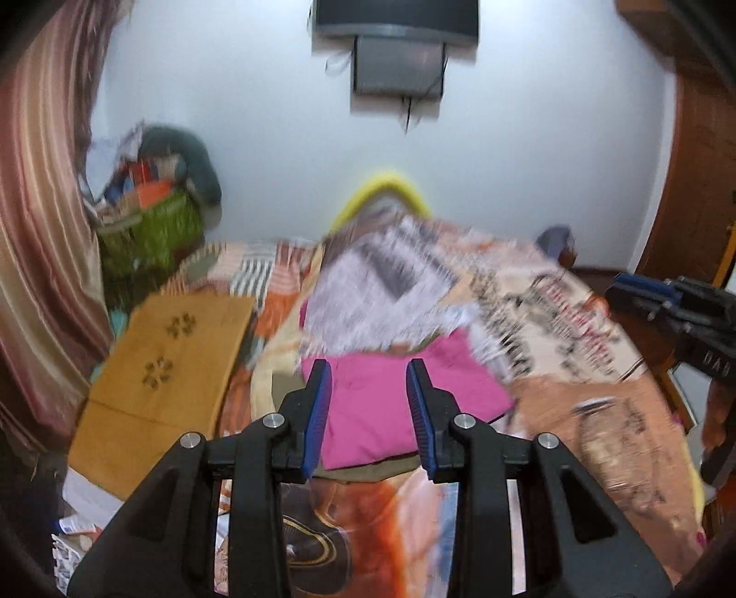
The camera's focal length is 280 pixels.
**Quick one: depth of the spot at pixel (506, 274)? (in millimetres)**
612mm

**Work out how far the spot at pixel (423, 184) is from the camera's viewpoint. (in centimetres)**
133.1cm

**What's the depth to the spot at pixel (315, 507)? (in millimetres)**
246mm

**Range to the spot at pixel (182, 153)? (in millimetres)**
994mm

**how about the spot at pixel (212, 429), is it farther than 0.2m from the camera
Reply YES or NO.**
YES

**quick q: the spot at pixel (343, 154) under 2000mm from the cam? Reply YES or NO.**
YES

